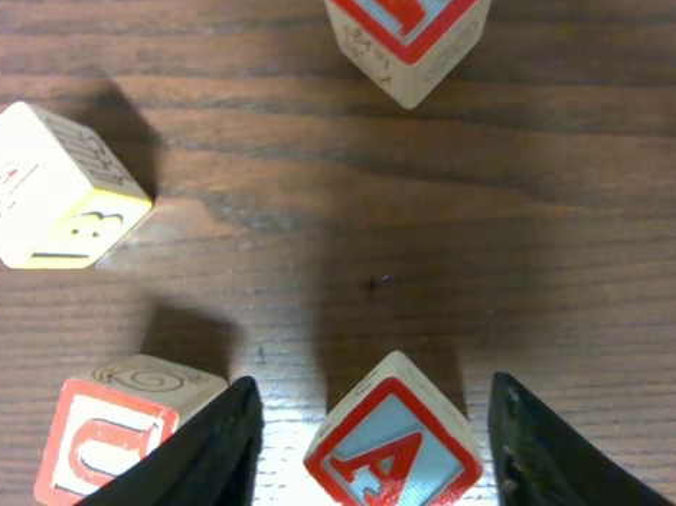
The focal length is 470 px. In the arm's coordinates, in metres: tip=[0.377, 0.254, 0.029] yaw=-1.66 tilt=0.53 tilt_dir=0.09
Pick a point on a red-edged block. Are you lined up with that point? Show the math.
Red-edged block: at (394, 453)
Going straight down, the gripper lands at: (368, 407)
Offset right in the image ≈ 0.006 m
Offset up in the image ≈ -0.010 m
Image right, in the arm's axes = (cos(yaw), sin(yaw)) = (cos(-1.66), sin(-1.66)) = (-0.089, -0.996)
Image up, in the arm's axes = (-sin(yaw), cos(yaw)) = (0.996, -0.089)
Move = offset right × image right + offset up × image up = 0.006 × (-0.089, -0.996) + (-0.010) × (0.996, -0.089) = (-0.010, -0.005) m
Target = tip + move = (0.377, 0.254) + (-0.010, -0.005) = (0.367, 0.249) m
Distance to move = √((-0.010)² + (-0.005)²) = 0.011 m
Lined up (within 0.02 m)? 0.011 < 0.02, so yes
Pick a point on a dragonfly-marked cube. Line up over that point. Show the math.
Dragonfly-marked cube: at (51, 198)
Going straight down, the gripper lands at: (368, 407)
Offset right in the image ≈ -0.077 m
Offset up in the image ≈ 0.046 m
Image right, in the arm's axes = (cos(yaw), sin(yaw)) = (cos(-1.66), sin(-1.66)) = (-0.089, -0.996)
Image up, in the arm's axes = (-sin(yaw), cos(yaw)) = (0.996, -0.089)
Move = offset right × image right + offset up × image up = -0.077 × (-0.089, -0.996) + 0.046 × (0.996, -0.089) = (0.053, 0.073) m
Target = tip + move = (0.377, 0.254) + (0.053, 0.073) = (0.430, 0.327) m
Distance to move = √(0.053² + 0.073²) = 0.090 m
Lined up already (within 0.02 m)? 0.090 ≥ 0.02, so no
